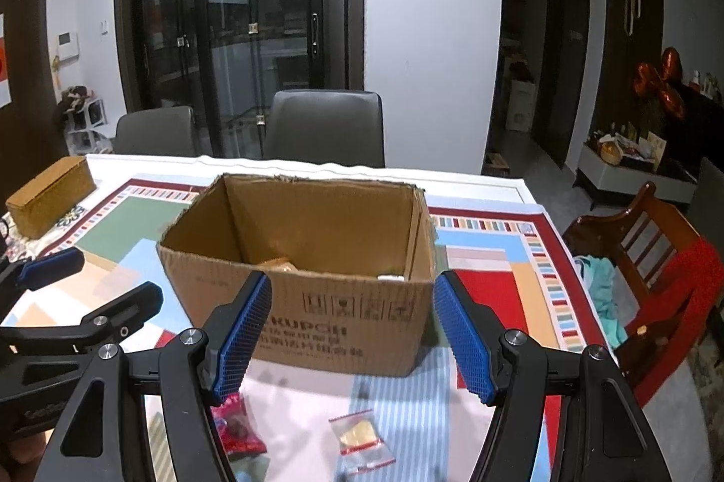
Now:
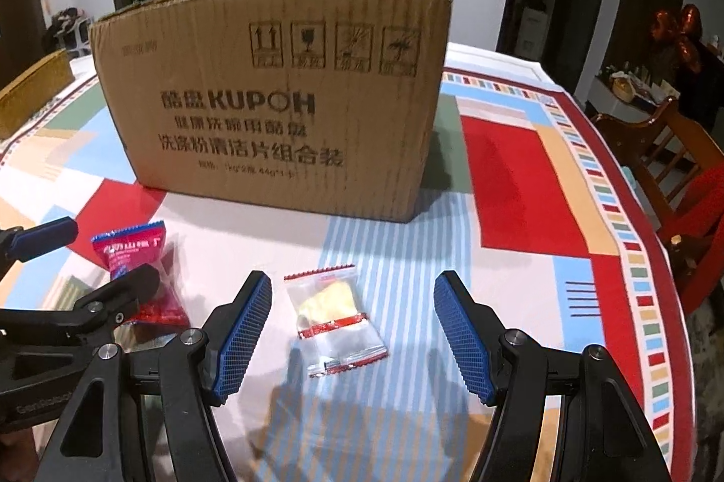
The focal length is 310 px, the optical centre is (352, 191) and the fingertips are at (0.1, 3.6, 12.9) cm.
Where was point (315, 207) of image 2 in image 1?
[343, 369]
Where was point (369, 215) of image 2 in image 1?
[380, 373]
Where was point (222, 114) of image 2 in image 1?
[281, 328]
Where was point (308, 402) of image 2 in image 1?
out of view
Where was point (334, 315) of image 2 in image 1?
[362, 441]
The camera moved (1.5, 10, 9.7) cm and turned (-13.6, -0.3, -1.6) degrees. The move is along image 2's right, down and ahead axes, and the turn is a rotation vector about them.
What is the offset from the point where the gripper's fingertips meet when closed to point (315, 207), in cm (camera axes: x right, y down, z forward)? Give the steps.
Same point in image 1: (343, 369)
Lens distortion: too large to triangulate
Depth ~ 21.3 cm
Right of the camera = (x - centre x) * depth / focal length = (315 - 352) * 21.3 / 310 = -2.5 cm
Down from the camera = (y - centre y) * depth / focal length = (207 - 191) * 21.3 / 310 = 1.1 cm
From the fingertips = (right, down, depth) - fingertips = (-2.5, 1.1, 21.3) - (0.1, 3.6, 12.9) = (-2.6, -2.5, 8.4) cm
Between the fingers? no
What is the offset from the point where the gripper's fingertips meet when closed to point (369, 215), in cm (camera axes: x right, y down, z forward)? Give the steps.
Same point in image 1: (380, 373)
Lens distortion: too large to triangulate
Depth ~ 21.2 cm
Right of the camera = (x - centre x) * depth / focal length = (369 - 352) * 21.2 / 310 = 1.2 cm
Down from the camera = (y - centre y) * depth / focal length = (215 - 191) * 21.2 / 310 = 1.6 cm
From the fingertips = (right, down, depth) - fingertips = (1.2, 1.6, 21.2) - (0.1, 3.6, 12.9) = (1.1, -2.0, 8.3) cm
Between the fingers? no
